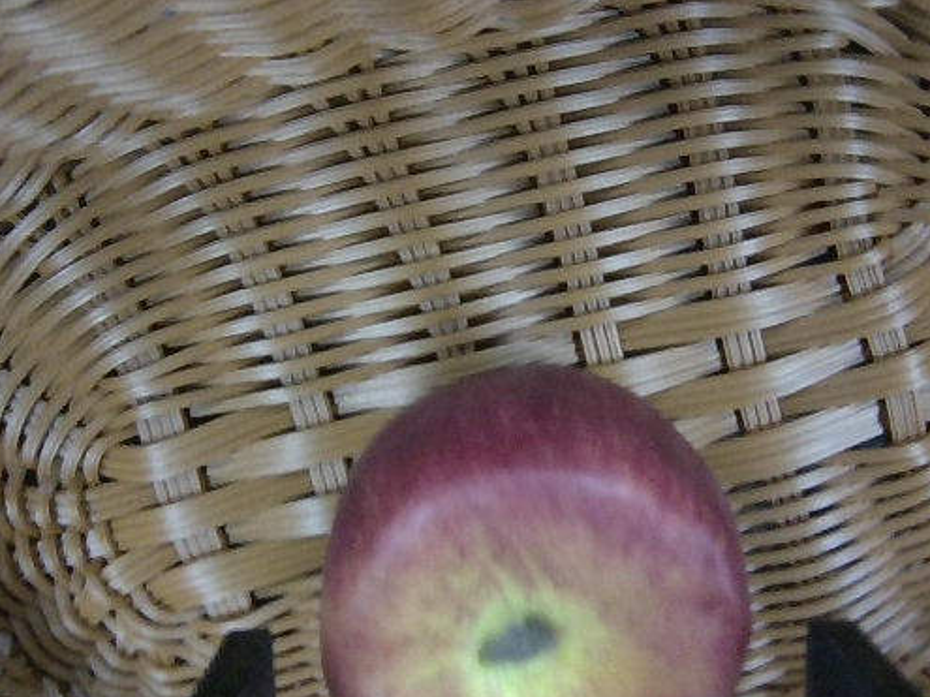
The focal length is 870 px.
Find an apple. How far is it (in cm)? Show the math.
Location: (534, 615)
Edges: (325, 573), (744, 573)
Span in the image = 744 − 325 = 419 px
Physical span ≈ 6.7 cm
Depth = focal length × physical span / span in the image = 870 × 6.7 / 419 = 13.9 cm
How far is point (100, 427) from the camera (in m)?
0.193
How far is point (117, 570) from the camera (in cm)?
20.1
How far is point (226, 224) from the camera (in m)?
0.183
